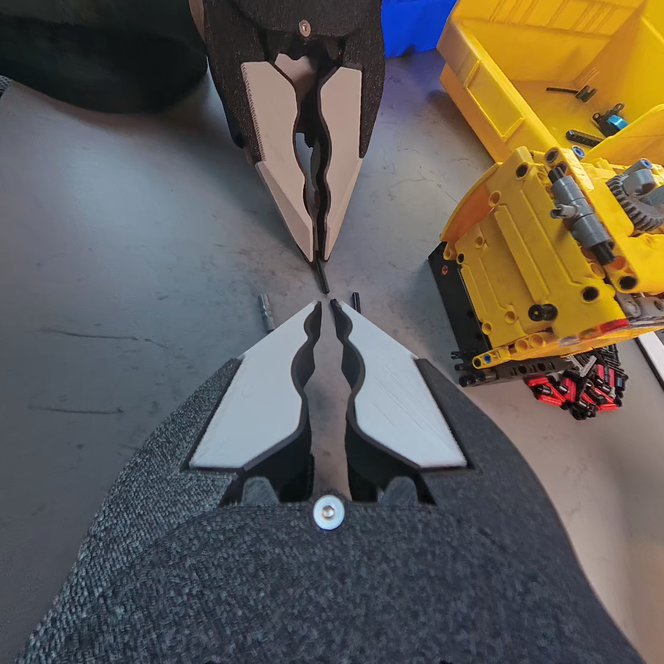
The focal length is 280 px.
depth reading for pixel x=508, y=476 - 6.1 cm
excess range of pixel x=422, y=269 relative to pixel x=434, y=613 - 17.7 cm
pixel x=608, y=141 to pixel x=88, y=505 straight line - 39.2 cm
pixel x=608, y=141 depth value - 21.1 cm
